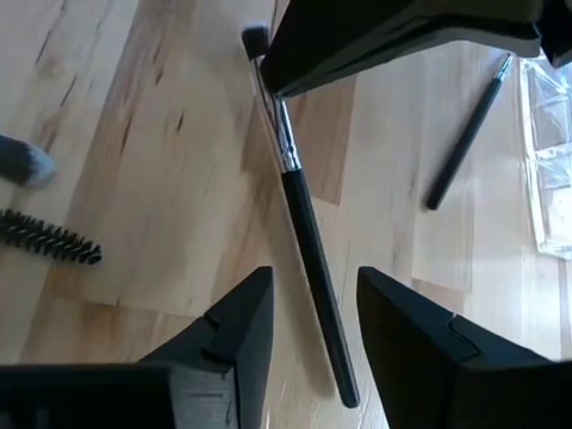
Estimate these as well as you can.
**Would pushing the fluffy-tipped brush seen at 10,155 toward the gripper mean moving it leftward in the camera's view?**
no

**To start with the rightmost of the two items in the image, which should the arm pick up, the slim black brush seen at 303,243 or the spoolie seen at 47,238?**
the slim black brush

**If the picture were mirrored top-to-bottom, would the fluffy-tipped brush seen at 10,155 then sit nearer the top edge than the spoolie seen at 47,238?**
no

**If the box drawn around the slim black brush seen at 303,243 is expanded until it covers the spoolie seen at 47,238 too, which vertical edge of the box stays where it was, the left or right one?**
right

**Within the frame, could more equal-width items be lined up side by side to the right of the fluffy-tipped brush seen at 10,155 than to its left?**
yes

